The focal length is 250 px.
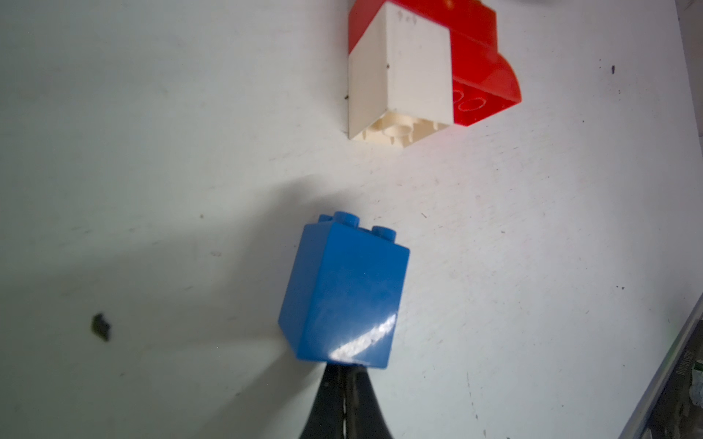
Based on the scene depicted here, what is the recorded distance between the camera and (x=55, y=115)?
0.073 metres

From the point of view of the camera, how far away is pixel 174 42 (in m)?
0.086

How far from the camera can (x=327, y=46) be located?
0.363 feet

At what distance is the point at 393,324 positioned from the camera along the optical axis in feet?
0.262

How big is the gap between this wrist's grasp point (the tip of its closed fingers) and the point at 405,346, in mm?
41

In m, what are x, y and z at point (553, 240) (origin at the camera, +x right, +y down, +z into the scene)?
(0.153, 0.017, 0.183)

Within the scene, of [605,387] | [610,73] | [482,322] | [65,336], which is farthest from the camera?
[610,73]

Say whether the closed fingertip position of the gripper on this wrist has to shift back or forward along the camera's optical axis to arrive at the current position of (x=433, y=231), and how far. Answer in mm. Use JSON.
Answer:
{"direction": "forward", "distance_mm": 37}

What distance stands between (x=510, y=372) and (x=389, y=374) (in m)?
0.094

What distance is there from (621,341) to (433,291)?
234 millimetres

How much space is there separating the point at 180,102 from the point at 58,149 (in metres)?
0.036

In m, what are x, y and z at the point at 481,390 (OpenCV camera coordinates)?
(0.078, 0.095, 0.143)

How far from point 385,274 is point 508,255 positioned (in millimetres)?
121

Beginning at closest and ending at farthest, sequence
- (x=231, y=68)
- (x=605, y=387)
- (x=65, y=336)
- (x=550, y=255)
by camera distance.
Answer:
(x=65, y=336)
(x=231, y=68)
(x=550, y=255)
(x=605, y=387)

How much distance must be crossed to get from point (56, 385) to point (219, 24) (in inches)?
4.77

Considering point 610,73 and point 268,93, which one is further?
point 610,73

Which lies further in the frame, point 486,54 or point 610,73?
point 610,73

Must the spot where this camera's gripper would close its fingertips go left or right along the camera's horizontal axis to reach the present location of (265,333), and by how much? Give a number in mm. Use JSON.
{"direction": "left", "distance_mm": 32}

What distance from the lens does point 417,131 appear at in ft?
0.352

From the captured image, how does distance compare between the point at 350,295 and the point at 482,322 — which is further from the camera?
the point at 482,322

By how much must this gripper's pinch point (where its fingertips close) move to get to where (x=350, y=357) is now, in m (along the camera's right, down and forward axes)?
(0.001, -0.011, -0.022)

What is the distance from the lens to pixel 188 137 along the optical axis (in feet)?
0.284

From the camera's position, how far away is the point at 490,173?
0.507 ft

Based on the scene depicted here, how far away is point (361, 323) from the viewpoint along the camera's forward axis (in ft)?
0.248

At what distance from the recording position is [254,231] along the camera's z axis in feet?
0.310

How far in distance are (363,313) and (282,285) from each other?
3.8cm

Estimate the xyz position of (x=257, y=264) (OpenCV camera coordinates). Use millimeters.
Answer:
(-34, 17, 95)
